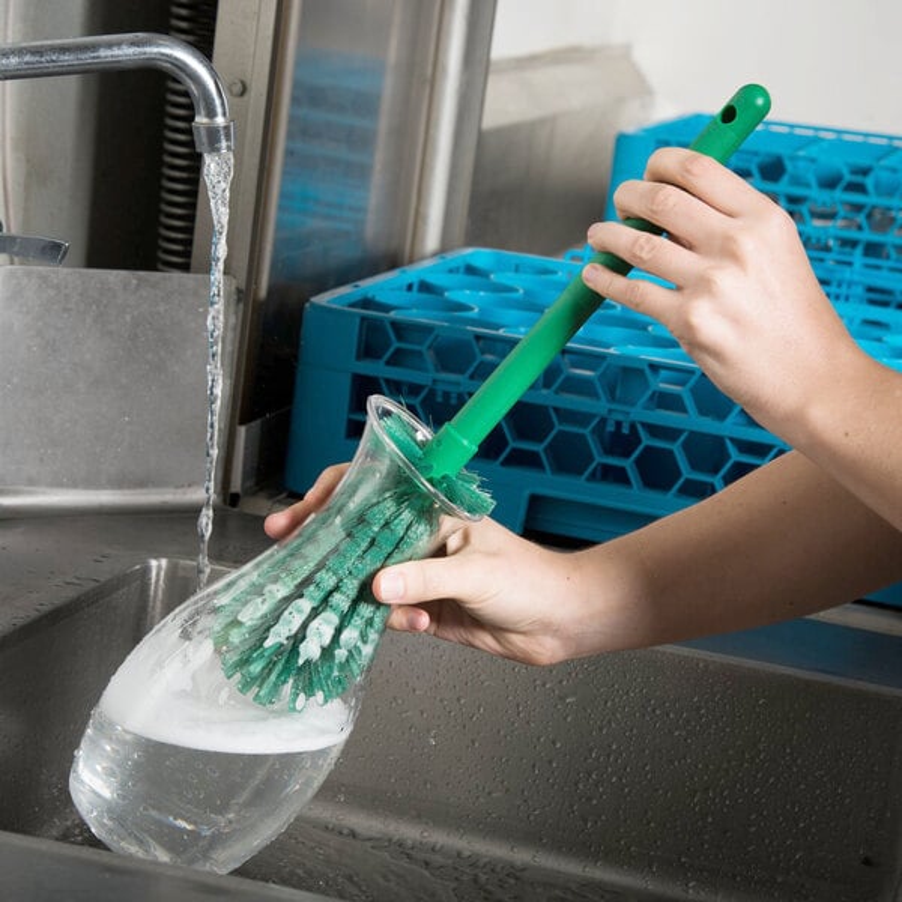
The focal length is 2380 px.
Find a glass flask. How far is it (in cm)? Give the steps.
Location: (259, 734)
Endpoints: (119, 851), (430, 436)
Size in pixels = sqrt((430 - 119)^2 + (851 - 436)^2) = 519 px
True size ≈ 25.2 cm
Distance = focal length * true size / size in pixels = 2380 * 25.2 / 519 = 115.6 cm
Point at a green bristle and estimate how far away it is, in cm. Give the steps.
Location: (331, 591)
Endpoints: (241, 690), (460, 474)
Size in pixels = sqrt((460 - 241)^2 + (690 - 474)^2) = 308 px
True size ≈ 14.9 cm
Distance = focal length * true size / size in pixels = 2380 * 14.9 / 308 = 115.1 cm
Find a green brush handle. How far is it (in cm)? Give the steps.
Location: (569, 313)
Endpoints: (427, 475), (761, 87)
Size in pixels = sqrt((761 - 427)^2 + (475 - 87)^2) = 512 px
True size ≈ 24.7 cm
Distance = focal length * true size / size in pixels = 2380 * 24.7 / 512 = 114.8 cm
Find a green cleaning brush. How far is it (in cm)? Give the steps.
Location: (399, 504)
Endpoints: (236, 684), (759, 89)
Size in pixels = sqrt((759 - 236)^2 + (684 - 89)^2) = 792 px
True size ≈ 38.3 cm
Distance = focal length * true size / size in pixels = 2380 * 38.3 / 792 = 115.1 cm
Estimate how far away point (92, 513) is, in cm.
166.0
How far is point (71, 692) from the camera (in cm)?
145.7
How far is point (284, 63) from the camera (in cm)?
168.7
